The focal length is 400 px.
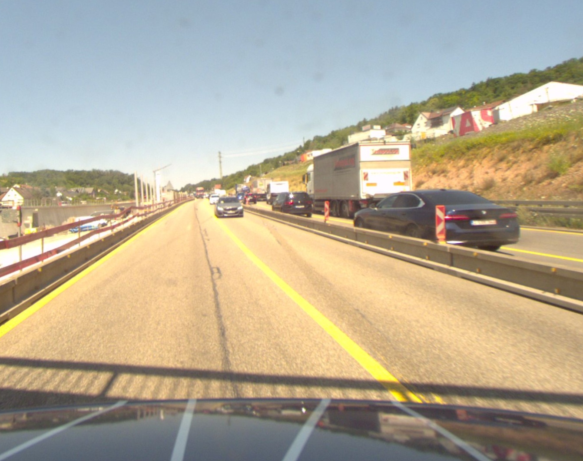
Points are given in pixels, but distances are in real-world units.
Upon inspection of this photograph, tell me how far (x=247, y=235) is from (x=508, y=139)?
21.1 m

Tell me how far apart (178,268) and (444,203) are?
5.56m

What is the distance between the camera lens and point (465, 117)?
50.3 meters

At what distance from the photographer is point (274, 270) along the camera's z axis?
351 inches

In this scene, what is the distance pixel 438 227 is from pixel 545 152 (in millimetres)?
20988

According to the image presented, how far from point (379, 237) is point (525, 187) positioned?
16.4 metres

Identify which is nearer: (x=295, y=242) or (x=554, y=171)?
(x=295, y=242)

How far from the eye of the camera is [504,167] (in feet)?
91.1

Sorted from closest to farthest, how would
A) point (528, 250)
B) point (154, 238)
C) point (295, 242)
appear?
point (528, 250) → point (295, 242) → point (154, 238)

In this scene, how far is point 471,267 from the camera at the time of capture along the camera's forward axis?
24.1 feet

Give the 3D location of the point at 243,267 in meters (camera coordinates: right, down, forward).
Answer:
(-1.21, 0.86, 9.22)

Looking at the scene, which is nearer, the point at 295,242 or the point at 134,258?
the point at 134,258

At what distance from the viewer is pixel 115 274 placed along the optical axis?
8.19 metres

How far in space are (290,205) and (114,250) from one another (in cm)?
1344

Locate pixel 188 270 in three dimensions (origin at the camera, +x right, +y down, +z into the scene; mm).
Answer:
(-2379, 925, 8678)

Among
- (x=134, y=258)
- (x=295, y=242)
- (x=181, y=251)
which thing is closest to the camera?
(x=134, y=258)

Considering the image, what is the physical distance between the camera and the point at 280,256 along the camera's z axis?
10.8m

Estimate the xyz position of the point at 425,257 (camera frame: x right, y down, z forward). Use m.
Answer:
(2.39, 0.48, 8.56)

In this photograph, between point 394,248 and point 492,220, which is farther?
point 394,248

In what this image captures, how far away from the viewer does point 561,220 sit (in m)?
15.4

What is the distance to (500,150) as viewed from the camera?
29523mm

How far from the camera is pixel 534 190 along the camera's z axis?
23181 millimetres

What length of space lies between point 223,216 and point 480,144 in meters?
19.2
